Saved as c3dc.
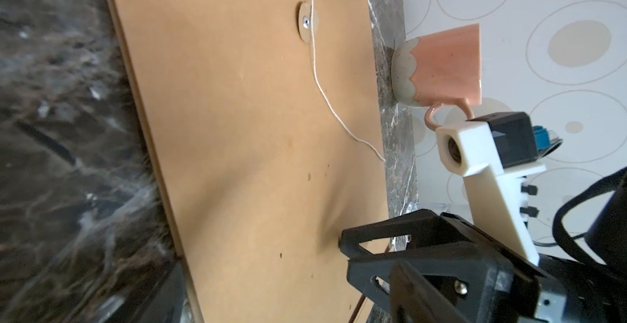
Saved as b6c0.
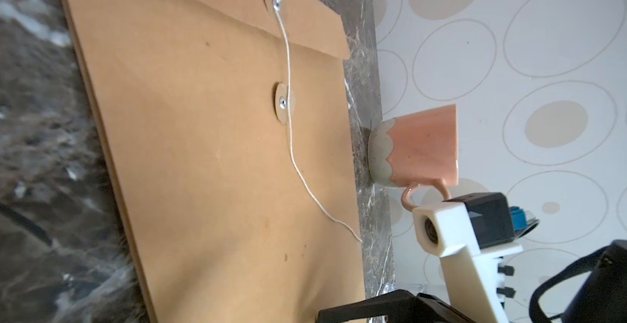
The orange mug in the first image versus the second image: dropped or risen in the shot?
risen
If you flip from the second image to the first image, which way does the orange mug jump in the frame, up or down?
up
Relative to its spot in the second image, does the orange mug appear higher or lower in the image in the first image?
higher
